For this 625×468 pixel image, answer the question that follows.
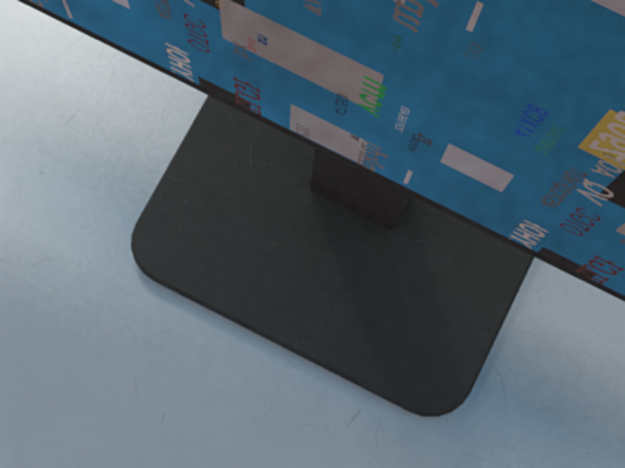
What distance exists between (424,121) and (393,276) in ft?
0.726

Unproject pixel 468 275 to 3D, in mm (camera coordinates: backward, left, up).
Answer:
(-677, -92, -24)

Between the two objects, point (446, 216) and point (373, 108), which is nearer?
point (373, 108)

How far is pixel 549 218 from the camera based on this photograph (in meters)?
0.501

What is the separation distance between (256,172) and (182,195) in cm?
4.6

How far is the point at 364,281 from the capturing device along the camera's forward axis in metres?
0.674

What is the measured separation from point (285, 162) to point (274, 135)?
18 mm

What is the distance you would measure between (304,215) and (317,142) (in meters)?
0.127

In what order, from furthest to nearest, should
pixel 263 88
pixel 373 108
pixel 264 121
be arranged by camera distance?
1. pixel 264 121
2. pixel 263 88
3. pixel 373 108

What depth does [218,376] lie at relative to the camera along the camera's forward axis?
669 mm

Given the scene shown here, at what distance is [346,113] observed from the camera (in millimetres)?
502

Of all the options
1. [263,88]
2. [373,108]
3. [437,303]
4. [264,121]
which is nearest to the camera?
[373,108]

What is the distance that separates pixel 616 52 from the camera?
34.0cm

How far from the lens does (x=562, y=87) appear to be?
37.9 centimetres

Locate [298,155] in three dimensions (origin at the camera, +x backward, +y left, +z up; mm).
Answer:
(-691, 9, 47)

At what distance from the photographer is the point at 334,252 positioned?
2.224ft

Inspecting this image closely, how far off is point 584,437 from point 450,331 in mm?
99

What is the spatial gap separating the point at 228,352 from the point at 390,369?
95 millimetres

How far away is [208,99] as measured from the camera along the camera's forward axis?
69.7 cm

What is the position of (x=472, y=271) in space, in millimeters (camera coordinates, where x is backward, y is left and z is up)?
(-678, -94, -22)

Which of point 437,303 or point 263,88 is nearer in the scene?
point 263,88

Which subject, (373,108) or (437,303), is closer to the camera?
(373,108)

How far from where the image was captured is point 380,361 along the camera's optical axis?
66.4cm
